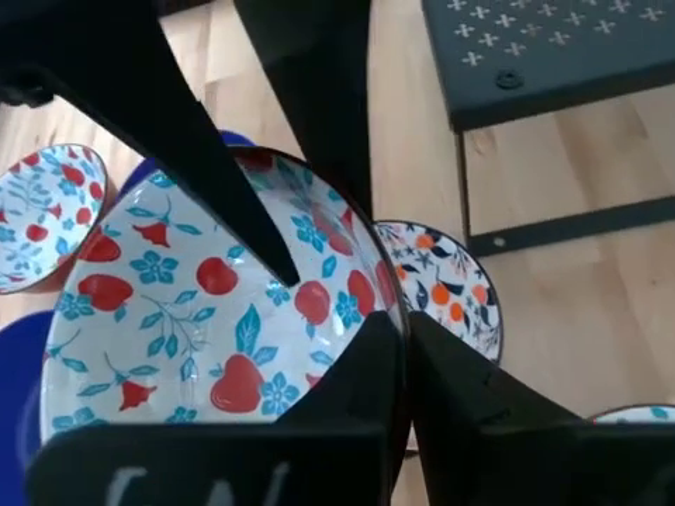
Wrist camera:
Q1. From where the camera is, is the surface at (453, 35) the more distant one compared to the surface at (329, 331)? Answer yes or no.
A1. Yes.

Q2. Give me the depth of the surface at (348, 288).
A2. 134 millimetres.

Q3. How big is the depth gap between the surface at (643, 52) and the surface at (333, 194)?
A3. 36 millimetres.

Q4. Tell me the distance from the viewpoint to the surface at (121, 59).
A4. 81 millimetres.

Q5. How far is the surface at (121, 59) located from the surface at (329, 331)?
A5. 91 millimetres.

